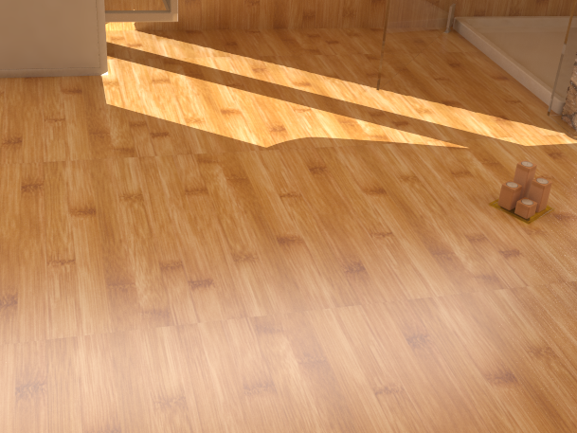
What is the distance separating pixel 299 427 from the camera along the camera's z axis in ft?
5.38

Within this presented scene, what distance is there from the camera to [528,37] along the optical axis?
150 inches

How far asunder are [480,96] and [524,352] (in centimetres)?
154

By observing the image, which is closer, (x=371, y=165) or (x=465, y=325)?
(x=465, y=325)

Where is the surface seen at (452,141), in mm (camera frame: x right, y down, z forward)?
(555, -253, 2820)

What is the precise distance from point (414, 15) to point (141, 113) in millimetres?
1153

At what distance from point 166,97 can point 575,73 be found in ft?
4.70

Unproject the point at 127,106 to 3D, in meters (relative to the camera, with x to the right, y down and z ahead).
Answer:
(-0.55, -0.37, 2.89)

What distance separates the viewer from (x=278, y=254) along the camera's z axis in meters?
2.16

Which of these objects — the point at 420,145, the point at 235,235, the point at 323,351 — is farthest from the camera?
the point at 420,145

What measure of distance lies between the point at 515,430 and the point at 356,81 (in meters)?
1.84

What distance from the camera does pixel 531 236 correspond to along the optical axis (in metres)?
2.32

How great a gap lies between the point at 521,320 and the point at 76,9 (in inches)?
74.8

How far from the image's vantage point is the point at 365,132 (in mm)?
2841

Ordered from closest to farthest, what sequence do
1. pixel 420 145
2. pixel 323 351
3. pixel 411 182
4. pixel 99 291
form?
pixel 323 351 < pixel 99 291 < pixel 411 182 < pixel 420 145

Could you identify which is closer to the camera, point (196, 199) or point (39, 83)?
point (196, 199)

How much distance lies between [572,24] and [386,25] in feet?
2.12

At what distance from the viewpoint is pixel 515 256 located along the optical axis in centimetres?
222

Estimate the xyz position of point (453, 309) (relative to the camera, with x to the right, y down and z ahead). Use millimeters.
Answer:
(396, 223, 2002)

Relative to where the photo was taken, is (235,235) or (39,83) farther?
(39,83)

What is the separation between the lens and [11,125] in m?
2.71

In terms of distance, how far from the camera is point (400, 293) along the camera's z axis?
2045mm

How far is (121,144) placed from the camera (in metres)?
2.64
